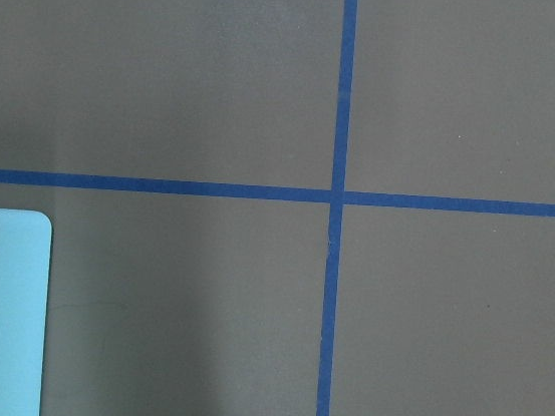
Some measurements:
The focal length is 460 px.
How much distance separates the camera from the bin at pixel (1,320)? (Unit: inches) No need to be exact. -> 11 in
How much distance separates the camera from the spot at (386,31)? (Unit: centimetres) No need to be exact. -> 37 cm
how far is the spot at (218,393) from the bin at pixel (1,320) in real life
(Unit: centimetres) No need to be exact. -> 17 cm
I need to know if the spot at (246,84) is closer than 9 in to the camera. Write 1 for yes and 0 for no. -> 0
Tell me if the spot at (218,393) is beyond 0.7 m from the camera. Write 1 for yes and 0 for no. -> 0
